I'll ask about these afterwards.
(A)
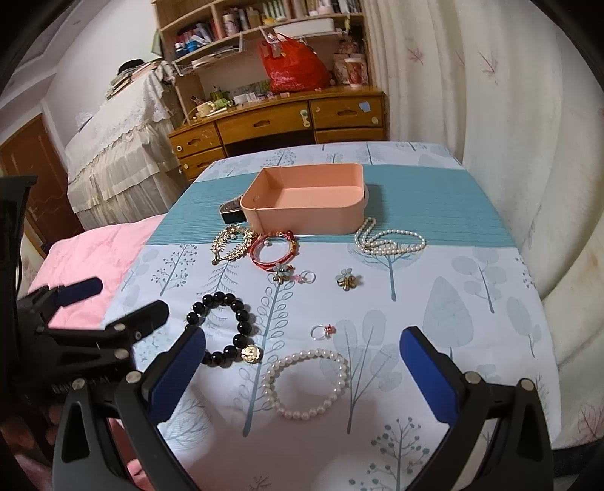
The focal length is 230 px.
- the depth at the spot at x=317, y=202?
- 363 mm
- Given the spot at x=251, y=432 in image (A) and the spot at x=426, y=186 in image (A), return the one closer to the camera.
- the spot at x=251, y=432 in image (A)
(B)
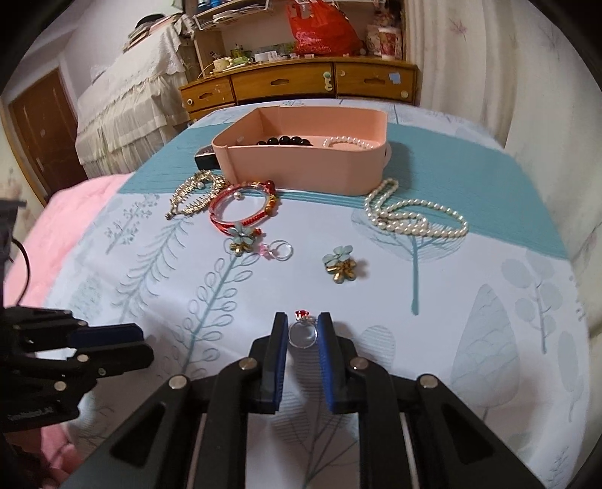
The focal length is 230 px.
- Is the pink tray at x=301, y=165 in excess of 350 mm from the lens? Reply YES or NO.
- NO
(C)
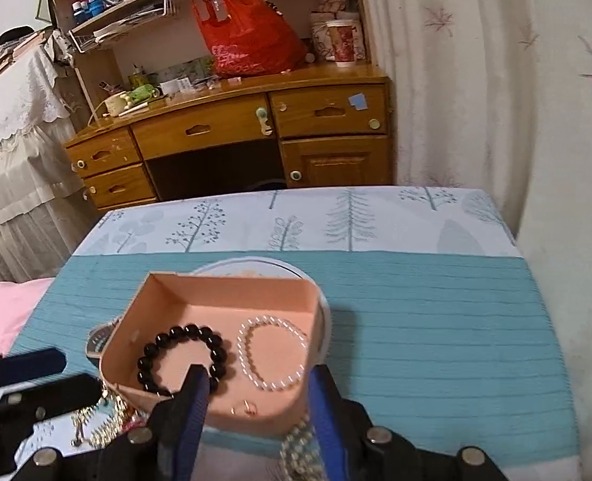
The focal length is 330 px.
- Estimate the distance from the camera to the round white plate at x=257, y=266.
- 364 mm
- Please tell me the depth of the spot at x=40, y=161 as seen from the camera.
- 995 mm
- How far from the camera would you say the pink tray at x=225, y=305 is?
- 314 mm
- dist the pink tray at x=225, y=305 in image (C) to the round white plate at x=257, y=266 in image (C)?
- 67 mm
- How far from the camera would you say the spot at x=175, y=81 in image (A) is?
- 949 mm
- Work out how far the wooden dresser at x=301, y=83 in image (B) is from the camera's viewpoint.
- 786 mm
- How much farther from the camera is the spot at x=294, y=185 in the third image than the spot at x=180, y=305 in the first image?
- 794 mm
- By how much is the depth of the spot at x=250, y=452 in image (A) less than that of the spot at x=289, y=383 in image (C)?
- 94 mm
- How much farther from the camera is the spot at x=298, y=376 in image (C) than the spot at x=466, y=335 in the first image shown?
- 66 mm
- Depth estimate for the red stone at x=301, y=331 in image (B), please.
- 128 mm
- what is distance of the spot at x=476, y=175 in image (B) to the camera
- 205 mm
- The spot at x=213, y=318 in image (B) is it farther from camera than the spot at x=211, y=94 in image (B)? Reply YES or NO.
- NO
